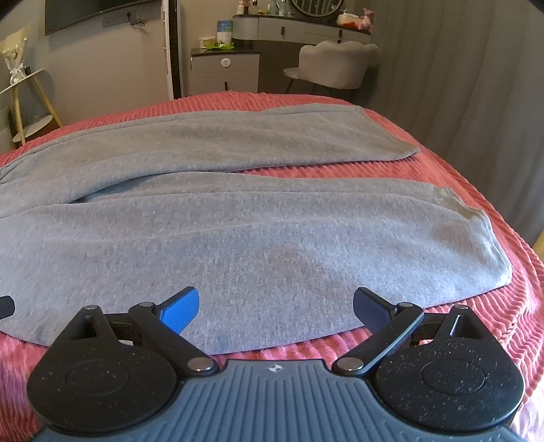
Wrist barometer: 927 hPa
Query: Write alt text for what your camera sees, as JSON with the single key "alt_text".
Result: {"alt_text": "Two black gripper fingers with blue pads in front of a bed with a grey blanket spread over a pink ribbed cover, with furniture and a curtain behind."}
Query: When you look at this photo, can you tell me which of the two, the spot at pixel (170, 285) or the spot at pixel (325, 72), is positioned farther away from the camera that took it?
Result: The spot at pixel (325, 72), by depth.
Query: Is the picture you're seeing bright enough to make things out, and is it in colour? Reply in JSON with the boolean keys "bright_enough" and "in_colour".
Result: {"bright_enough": true, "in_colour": true}
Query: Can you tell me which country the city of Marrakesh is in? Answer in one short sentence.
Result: Marrakesh is in Morocco.
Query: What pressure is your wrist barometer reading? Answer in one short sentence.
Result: My wrist barometer reads 927 hPa.
Query: From the camera's point of view, is the grey cabinet at pixel (224, 71) or the spot at pixel (227, 213) farther away?
Result: The grey cabinet at pixel (224, 71) is farther.
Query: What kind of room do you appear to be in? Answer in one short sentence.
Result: I appear to be in a bedroom.
